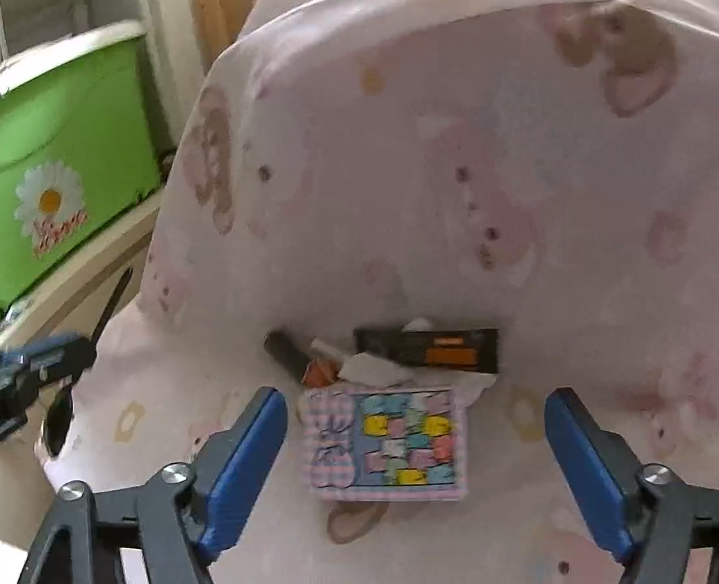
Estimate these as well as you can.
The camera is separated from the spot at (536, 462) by 0.174m.
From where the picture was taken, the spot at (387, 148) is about 0.173m away.
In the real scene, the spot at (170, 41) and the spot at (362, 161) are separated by 0.499m, point to point.
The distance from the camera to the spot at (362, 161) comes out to 0.182m.
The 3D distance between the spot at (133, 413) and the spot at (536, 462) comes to 0.268m.
